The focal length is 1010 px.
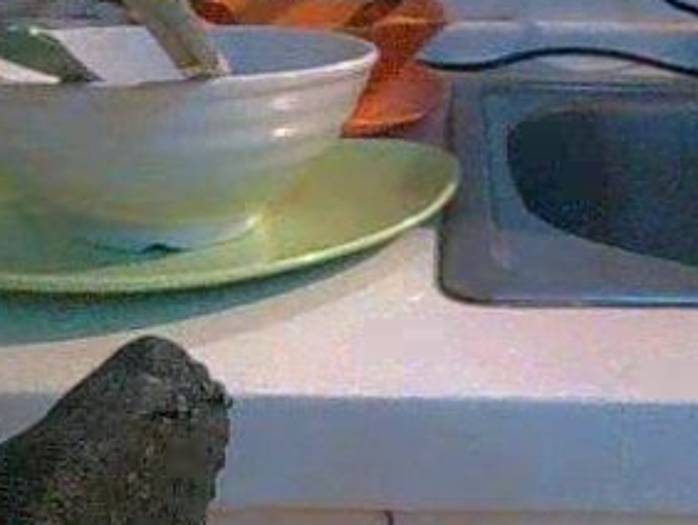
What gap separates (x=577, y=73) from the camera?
737 millimetres

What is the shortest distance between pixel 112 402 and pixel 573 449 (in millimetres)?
206

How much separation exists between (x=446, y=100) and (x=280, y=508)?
0.406 metres

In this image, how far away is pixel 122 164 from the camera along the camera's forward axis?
0.328 meters

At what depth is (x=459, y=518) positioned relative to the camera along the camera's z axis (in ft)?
0.950

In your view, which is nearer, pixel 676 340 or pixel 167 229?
pixel 676 340

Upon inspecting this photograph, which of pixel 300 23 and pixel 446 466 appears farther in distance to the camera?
pixel 300 23

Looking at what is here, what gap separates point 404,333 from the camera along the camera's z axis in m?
0.316

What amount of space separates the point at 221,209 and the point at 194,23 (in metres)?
0.089

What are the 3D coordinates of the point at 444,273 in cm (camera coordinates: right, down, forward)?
(3.4, 0.4, 35.8)

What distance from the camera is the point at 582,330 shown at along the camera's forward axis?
1.027ft

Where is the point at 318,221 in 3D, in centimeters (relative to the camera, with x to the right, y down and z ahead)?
(-1.1, -1.5, 39.3)

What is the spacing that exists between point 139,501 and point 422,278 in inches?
10.88

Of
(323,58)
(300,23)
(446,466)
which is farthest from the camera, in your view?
(300,23)

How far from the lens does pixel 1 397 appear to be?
28.8 centimetres

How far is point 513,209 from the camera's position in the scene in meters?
0.433

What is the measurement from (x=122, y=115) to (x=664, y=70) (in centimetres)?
52.5

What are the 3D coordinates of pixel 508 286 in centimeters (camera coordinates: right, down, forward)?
(5.5, 0.8, 34.5)

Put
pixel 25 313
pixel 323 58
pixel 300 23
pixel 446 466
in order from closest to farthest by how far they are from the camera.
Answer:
pixel 446 466, pixel 25 313, pixel 323 58, pixel 300 23

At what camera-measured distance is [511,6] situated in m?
0.744

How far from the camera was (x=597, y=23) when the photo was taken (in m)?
0.741

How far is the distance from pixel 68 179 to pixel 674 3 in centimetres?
52.6

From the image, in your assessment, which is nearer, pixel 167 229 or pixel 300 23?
pixel 167 229
